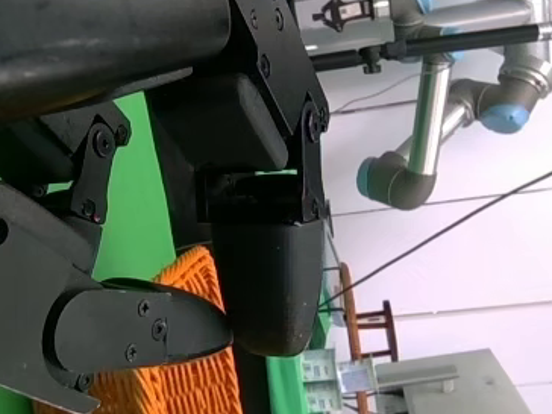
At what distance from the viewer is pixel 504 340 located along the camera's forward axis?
206.3cm

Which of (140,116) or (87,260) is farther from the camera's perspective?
(140,116)

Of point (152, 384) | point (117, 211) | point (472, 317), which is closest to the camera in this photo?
point (152, 384)

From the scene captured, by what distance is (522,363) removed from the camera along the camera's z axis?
6.855ft

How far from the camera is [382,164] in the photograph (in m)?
1.580

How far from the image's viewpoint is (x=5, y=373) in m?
0.090

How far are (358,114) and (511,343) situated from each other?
943mm

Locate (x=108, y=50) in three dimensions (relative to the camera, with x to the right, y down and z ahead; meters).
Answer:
(-0.021, -0.020, 0.074)

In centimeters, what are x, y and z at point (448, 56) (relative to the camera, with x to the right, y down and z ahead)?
(39.2, -34.3, 137.7)

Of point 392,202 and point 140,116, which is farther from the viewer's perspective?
point 392,202

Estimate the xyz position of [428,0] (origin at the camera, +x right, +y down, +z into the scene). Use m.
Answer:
(0.355, -0.483, 1.406)

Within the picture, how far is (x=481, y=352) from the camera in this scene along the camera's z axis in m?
1.665

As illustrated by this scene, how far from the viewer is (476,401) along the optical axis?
1.448 m

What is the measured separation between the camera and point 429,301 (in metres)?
2.066

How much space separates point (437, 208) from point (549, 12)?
2.365ft

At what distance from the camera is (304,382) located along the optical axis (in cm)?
100.0

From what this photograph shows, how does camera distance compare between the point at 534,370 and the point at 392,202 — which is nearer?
the point at 392,202

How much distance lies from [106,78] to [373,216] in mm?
2072

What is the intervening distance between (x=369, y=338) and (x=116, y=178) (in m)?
1.643

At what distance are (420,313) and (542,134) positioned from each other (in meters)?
0.710

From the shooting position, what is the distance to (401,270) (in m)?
2.093

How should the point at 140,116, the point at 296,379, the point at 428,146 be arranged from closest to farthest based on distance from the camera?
the point at 140,116, the point at 296,379, the point at 428,146

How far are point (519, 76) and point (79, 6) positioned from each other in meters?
1.714
